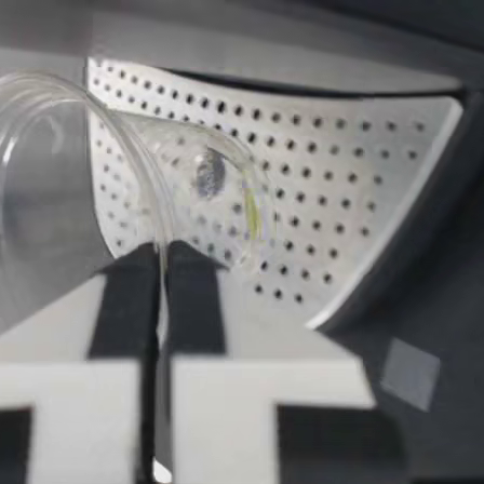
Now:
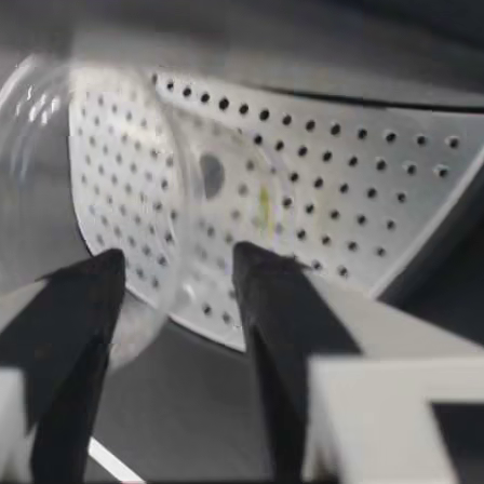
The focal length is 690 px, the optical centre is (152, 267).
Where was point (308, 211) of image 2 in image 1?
[299, 199]
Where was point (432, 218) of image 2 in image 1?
[405, 195]
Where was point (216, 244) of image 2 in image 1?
[221, 238]
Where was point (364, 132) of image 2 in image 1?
[342, 122]
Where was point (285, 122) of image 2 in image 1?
[274, 119]
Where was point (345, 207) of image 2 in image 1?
[330, 192]
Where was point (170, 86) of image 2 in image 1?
[175, 95]
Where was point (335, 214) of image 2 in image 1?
[322, 199]
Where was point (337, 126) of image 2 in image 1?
[319, 119]
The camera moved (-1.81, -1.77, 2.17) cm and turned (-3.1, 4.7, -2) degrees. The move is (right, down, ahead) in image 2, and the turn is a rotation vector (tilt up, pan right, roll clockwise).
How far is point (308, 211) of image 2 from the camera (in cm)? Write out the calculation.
Same point in image 1: (299, 199)
Lens distortion: small
With the camera's turn undone = (299, 199) rotated by (3.1, -4.7, 2) degrees = (244, 166)
Disparity in x = 244 − 308 = -64 px
Pixels from centre = 244 − 152 = 92 px
Depth = (focal length × move right − pixels from centre × move ahead) ÷ disparity = (690 × (-1.81) − 92 × 2.17) ÷ (-64) = (-1248.9 − 199.64) ÷ (-64) = -1448.54 ÷ (-64) = 22.6 cm
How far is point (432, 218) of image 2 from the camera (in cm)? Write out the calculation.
Same point in image 1: (405, 195)
Lens distortion: small
With the camera's turn undone = (405, 195) rotated by (3.1, -4.7, 2) degrees = (347, 167)
Disparity in x = 347 − 432 = -85 px
Pixels from centre = 347 − 152 = 195 px
Depth = (focal length × move right − pixels from centre × move ahead) ÷ disparity = (690 × (-1.81) − 195 × 2.17) ÷ (-85) = (-1248.9 − 423.15) ÷ (-85) = -1672.05 ÷ (-85) = 19.7 cm
